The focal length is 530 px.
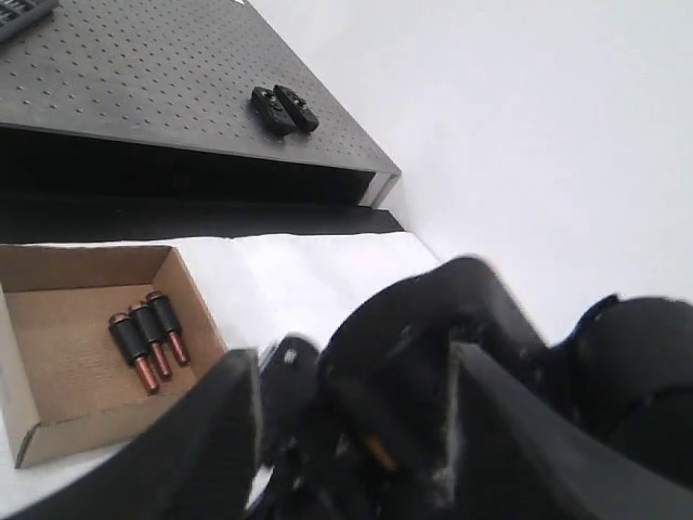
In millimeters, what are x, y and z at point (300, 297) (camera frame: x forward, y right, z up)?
(610, -53, -69)

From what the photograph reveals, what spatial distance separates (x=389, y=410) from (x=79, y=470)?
10.68 inches

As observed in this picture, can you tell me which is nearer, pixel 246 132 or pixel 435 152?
pixel 246 132

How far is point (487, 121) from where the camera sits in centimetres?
78.3

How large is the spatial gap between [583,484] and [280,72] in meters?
0.951

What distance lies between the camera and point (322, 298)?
62.9 cm

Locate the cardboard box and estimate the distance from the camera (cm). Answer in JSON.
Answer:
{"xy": [66, 270], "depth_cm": 44.1}

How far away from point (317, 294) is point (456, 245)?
0.964 ft

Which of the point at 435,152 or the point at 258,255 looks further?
the point at 435,152

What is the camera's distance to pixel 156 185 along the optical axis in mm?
622

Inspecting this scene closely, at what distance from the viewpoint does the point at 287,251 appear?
0.662m

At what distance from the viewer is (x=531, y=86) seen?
2.415ft

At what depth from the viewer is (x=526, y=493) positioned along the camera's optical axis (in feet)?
0.244

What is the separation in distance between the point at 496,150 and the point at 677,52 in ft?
0.795

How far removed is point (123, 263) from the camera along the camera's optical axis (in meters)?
0.469

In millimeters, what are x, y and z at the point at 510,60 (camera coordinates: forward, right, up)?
(754, 229, 248)

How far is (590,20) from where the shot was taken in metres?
0.680

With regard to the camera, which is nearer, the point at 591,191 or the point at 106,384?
the point at 106,384
